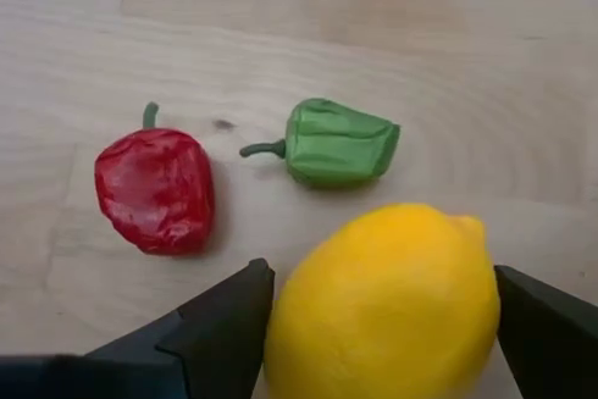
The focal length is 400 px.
How far away from the viewer does the yellow fruit sit, in centimetres? Format: JSON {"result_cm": 7.5}
Say the depth of the small red pepper @ (154, 176). Use centimetres. Format: JSON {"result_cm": 10.7}
Please tell me the depth of the green pepper @ (336, 148) as seen from the camera. Use centimetres. Format: JSON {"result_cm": 10.9}
How wide does the small red pepper @ (154, 176) measure, in centimetres? Format: JSON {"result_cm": 3.6}
